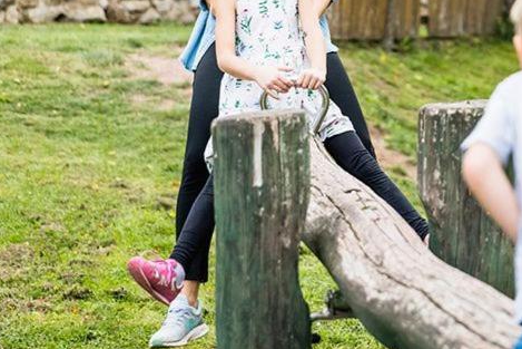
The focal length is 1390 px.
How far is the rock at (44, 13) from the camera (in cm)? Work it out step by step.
Opposite edges: (27, 15), (60, 14)
True span ≈ 31.2 cm
Apparent span = √((60 − 27)² + (15 − 14)²) = 33 px
Distance from the camera = focal length × true span ÷ apparent span = 1390 × 31.2 ÷ 33 = 1314.2 cm
